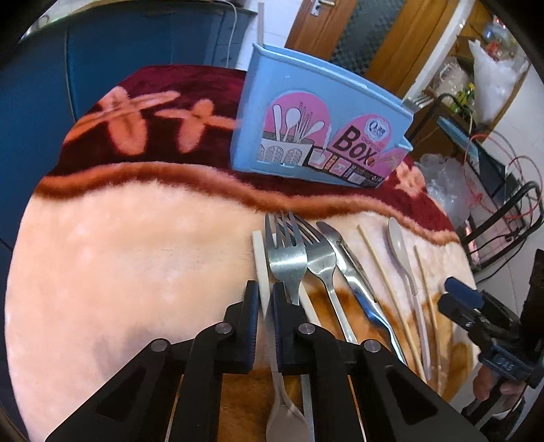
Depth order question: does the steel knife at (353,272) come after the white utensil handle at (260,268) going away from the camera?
yes
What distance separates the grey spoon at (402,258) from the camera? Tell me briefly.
Looks like 17.0 cm.
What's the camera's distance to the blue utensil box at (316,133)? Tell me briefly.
Its depth is about 15.0 cm.
